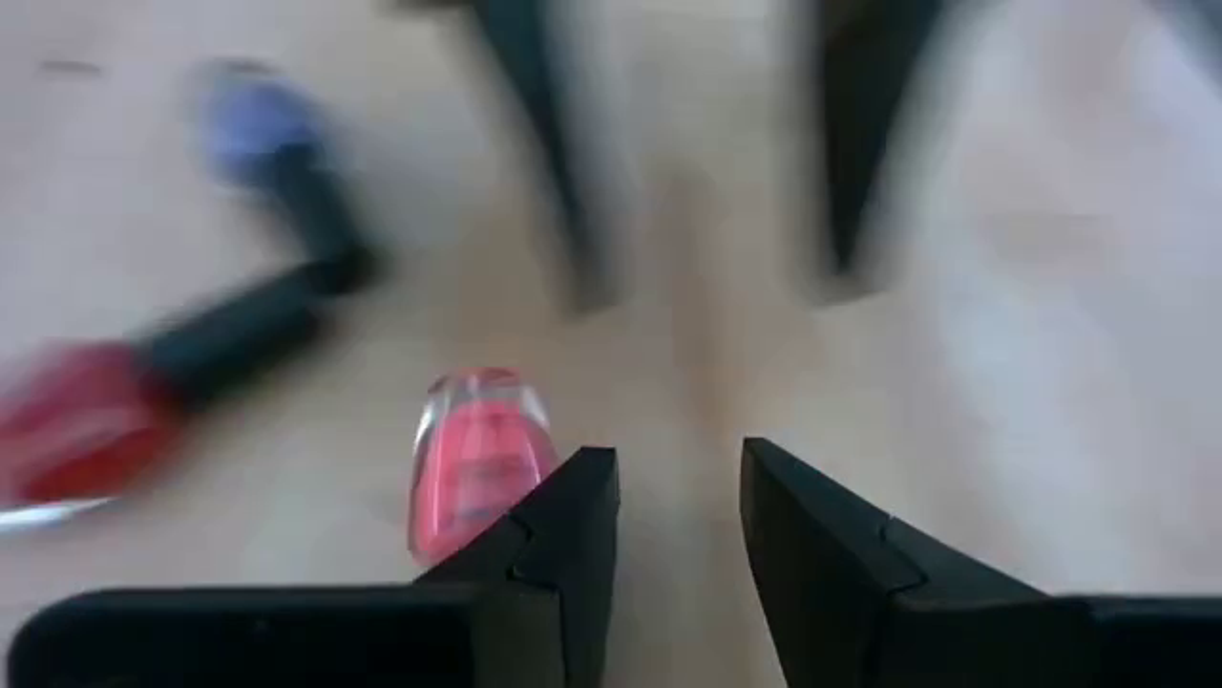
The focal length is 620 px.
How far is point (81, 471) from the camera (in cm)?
10.1
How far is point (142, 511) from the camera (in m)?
0.10
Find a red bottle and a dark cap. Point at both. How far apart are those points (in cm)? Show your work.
Red bottle: at (485, 455), depth: about 10.6 cm
Dark cap: at (226, 343), depth: about 11.7 cm
Difference in the image plane: about 5.5 cm
Depth difference = 11.7 - 10.6 = 1.1 cm
Total distance = sqrt(difference in the image plane^2 + depth difference^2) = sqrt(5.5^2 + 1.1^2) = 5.6 cm
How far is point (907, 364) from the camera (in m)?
0.15
